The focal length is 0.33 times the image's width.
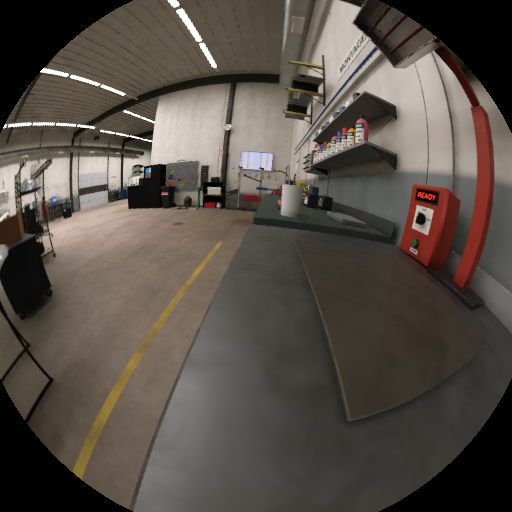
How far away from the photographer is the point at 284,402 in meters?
0.091

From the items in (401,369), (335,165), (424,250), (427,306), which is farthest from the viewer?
(335,165)

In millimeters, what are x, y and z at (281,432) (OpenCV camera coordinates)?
(17, 116, 68)

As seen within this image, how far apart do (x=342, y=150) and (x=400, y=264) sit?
93.1 cm

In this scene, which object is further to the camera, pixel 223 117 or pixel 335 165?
pixel 223 117

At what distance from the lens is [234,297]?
0.678ft

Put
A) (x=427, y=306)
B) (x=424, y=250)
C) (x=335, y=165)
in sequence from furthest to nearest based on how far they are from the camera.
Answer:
1. (x=335, y=165)
2. (x=424, y=250)
3. (x=427, y=306)

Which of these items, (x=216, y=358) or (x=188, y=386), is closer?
(x=188, y=386)

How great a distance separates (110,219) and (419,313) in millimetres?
7103

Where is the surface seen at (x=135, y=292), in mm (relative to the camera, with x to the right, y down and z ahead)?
(-1237, 375, 1428)

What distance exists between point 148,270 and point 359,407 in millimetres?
2275

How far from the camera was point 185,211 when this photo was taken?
571.7 centimetres

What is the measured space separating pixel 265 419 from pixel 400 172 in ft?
3.534

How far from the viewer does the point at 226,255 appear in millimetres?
2464

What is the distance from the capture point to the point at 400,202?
25.02 inches

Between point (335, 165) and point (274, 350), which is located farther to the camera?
point (335, 165)

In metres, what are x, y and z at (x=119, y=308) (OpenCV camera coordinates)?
(-1.258, 0.484, 1.173)

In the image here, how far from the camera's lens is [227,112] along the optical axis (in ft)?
16.398

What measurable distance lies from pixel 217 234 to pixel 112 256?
205.0 cm

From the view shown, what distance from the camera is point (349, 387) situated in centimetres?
9.1

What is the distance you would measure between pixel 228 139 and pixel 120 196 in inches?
506.82

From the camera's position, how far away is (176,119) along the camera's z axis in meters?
5.233

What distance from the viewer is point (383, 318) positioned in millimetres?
163
